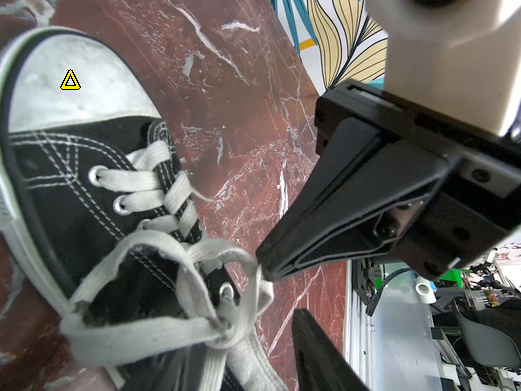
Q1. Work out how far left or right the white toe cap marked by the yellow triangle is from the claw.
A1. left 8.1 cm

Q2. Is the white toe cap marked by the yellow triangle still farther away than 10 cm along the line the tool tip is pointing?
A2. no

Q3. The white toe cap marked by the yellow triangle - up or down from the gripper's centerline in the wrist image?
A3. up

